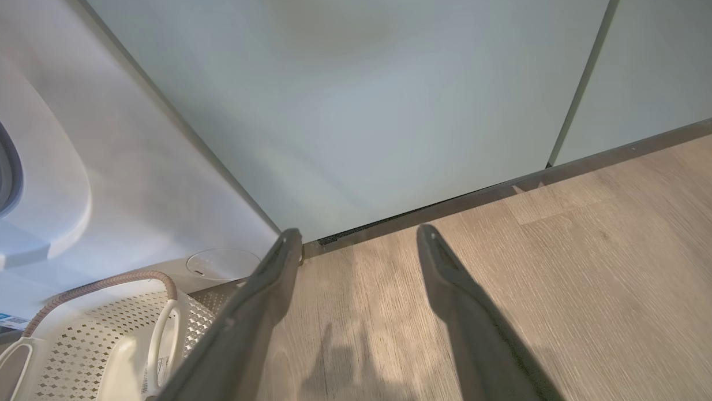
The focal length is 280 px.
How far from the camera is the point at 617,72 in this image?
31.1 centimetres

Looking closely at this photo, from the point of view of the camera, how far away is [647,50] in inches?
11.55

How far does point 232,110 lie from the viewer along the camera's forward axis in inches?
10.06

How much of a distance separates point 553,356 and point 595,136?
1.016 feet

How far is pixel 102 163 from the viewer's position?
10.53 inches

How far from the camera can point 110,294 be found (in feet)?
1.450

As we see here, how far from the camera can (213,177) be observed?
0.309 metres

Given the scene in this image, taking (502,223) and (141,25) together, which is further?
(502,223)

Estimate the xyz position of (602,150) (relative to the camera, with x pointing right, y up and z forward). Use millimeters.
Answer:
(382, 77, 421)

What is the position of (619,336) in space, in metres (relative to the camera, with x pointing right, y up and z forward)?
(0.342, -0.176, 0.348)

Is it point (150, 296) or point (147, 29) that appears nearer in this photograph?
point (147, 29)

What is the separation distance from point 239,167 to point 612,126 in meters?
0.499

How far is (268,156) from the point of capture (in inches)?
11.95

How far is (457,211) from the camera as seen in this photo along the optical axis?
0.517 m

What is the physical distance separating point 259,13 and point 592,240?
0.538 m

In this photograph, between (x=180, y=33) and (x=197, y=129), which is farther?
(x=197, y=129)

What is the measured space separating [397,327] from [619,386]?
27.7 cm

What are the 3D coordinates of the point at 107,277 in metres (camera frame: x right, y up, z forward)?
(-0.384, -0.118, 0.426)

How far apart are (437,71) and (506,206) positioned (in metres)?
0.334

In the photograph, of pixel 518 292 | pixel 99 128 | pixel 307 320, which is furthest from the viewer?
pixel 307 320

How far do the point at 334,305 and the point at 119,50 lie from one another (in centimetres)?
41.0

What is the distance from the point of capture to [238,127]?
271 millimetres

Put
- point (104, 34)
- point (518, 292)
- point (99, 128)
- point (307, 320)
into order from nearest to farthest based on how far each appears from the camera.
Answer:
1. point (104, 34)
2. point (99, 128)
3. point (518, 292)
4. point (307, 320)
